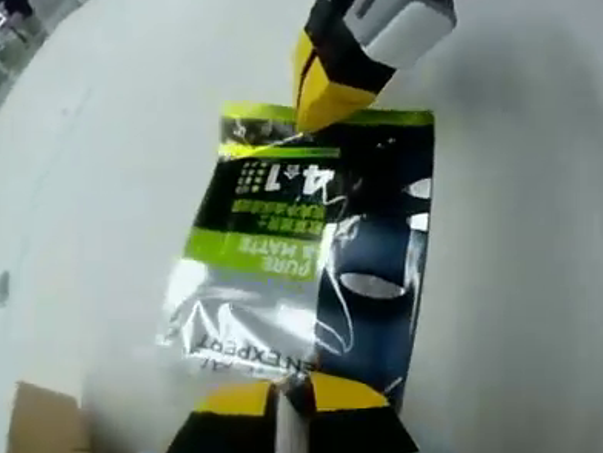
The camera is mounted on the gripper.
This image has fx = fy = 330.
[INFO] pixel (376, 259) distance to camera: 137 mm
[INFO] depth at pixel (260, 16): 233 mm
[INFO] pixel (273, 108) camera range: 181 mm
[INFO] deeper object, pixel (403, 418) vs pixel (189, 305): Pixel (189, 305)
[INFO] measured depth of pixel (409, 322): 123 mm
[INFO] Euclidean pixel (291, 389)–pixel (409, 322): 57 mm
[INFO] pixel (291, 389) distance from lens: 127 mm
